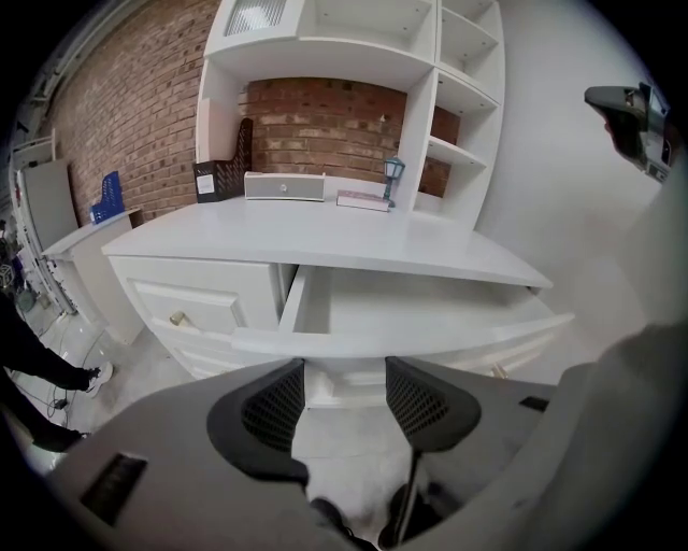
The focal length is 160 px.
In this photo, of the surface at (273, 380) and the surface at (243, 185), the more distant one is the surface at (243, 185).
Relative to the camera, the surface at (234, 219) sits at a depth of 252 mm.
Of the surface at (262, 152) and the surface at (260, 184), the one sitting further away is the surface at (262, 152).
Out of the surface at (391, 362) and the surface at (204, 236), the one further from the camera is the surface at (204, 236).
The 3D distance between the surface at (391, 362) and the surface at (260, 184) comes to 531 mm.
